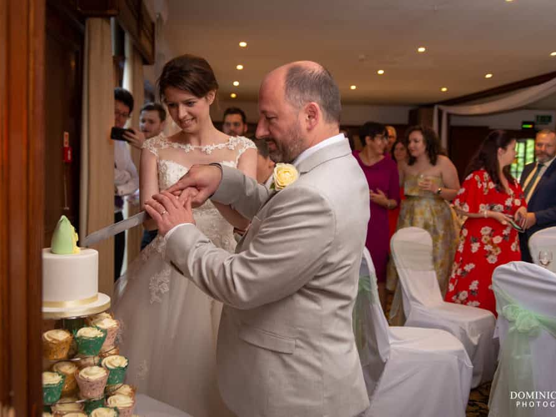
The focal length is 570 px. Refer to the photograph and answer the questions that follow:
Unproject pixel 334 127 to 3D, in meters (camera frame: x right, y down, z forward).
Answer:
(0.15, -0.21, 1.47)

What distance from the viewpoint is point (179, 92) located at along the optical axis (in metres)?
2.11

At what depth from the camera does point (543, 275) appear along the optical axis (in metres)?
2.31

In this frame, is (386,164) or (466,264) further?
(386,164)

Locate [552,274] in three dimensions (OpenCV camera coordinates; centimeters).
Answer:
(112, 27, 230)

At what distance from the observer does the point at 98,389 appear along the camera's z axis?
4.14 ft

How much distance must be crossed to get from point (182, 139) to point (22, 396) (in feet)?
5.29

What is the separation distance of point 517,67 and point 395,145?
344cm

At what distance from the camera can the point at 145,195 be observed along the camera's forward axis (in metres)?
2.23

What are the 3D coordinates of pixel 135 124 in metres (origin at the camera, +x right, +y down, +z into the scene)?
(-1.35, -0.80, 5.43)

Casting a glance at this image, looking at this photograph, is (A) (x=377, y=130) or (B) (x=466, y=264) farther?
(A) (x=377, y=130)

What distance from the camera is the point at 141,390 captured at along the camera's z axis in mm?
2085

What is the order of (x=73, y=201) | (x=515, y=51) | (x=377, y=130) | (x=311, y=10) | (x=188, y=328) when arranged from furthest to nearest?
(x=515, y=51) > (x=311, y=10) > (x=377, y=130) > (x=73, y=201) > (x=188, y=328)

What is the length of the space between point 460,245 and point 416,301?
74 cm

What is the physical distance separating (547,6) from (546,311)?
14.3 feet

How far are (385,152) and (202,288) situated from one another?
16.9 ft

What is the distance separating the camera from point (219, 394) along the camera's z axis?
2.07 m

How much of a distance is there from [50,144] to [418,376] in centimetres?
237

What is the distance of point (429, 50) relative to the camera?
786 centimetres

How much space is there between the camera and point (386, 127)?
564 cm

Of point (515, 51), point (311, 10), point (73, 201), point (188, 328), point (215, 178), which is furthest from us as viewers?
point (515, 51)

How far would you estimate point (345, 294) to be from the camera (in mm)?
1445

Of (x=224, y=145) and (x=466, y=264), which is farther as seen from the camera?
(x=466, y=264)
